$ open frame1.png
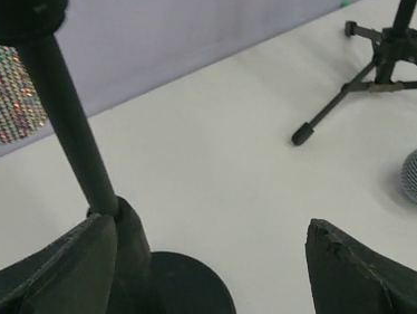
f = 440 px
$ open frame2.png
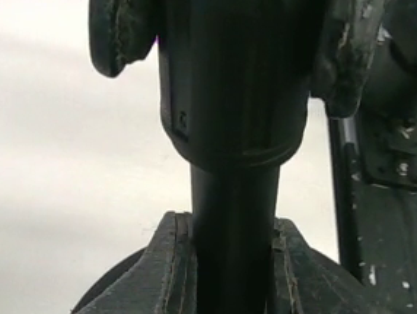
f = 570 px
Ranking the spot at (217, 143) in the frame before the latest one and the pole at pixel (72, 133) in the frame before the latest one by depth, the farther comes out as the spot at (217, 143) in the frame before the latest one.
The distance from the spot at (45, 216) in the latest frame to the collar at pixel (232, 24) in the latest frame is 335 mm.
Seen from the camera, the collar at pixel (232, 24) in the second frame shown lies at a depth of 81 mm.
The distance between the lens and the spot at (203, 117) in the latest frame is 92 mm.
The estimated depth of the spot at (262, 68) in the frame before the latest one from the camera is 473 mm.
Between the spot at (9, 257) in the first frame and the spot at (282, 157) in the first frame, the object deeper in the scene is the spot at (282, 157) in the first frame.
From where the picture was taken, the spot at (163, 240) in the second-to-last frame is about 342 mm away.
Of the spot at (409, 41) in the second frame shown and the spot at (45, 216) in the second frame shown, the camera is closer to the spot at (45, 216) in the second frame shown.
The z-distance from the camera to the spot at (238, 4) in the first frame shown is 473 mm.
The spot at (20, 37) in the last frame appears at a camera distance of 481 mm.
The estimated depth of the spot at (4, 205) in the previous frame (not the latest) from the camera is 372 mm.
